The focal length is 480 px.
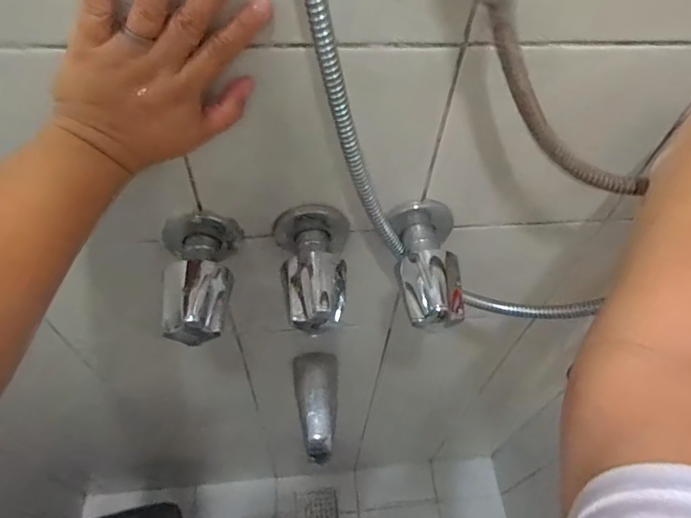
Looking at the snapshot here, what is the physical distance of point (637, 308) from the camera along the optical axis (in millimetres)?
260

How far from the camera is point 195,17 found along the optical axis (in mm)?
271

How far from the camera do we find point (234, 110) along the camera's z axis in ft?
1.058

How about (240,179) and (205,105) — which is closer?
(205,105)

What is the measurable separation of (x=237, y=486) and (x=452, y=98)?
1164 mm

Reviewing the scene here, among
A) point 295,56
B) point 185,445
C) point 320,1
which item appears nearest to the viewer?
point 320,1

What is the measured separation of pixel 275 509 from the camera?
1235mm

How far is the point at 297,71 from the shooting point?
1.050 feet

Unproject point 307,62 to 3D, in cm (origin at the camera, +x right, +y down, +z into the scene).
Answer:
(-2.6, -13.2, 31.6)

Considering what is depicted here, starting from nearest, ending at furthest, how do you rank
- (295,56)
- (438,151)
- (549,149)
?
1. (295,56)
2. (549,149)
3. (438,151)

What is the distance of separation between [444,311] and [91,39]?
1.033ft

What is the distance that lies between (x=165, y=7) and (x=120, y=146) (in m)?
0.090

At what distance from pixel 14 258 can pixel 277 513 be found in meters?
1.144

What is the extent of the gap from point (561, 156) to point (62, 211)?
1.098ft

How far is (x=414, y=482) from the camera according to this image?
48.56 inches

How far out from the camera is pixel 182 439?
95.5 cm

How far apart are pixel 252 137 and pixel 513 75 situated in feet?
0.648

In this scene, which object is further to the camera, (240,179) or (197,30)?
(240,179)

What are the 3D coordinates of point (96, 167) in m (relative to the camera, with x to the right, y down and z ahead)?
(-0.155, -0.057, 0.299)

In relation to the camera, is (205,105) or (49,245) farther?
(205,105)

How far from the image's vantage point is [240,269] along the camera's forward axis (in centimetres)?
92.2

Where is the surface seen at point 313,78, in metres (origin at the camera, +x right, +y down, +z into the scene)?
(-0.022, -0.125, 0.327)

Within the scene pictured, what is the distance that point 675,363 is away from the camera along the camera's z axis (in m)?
0.229
